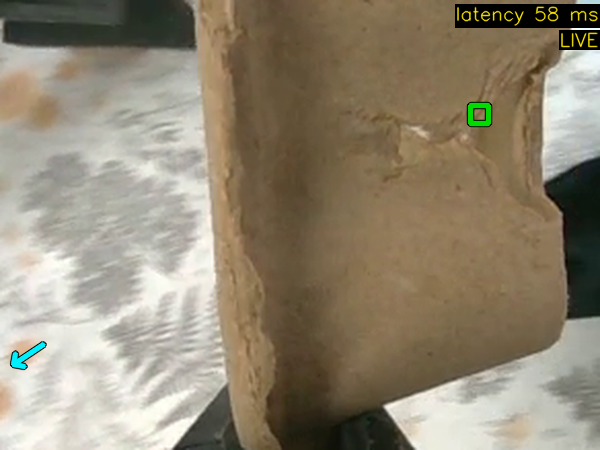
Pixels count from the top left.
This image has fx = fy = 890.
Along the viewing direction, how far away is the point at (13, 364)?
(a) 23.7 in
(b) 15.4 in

(a) 23.7 in

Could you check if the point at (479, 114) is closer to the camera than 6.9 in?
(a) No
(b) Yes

(b) Yes

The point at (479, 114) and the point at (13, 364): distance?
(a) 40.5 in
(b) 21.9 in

(b) 21.9 in

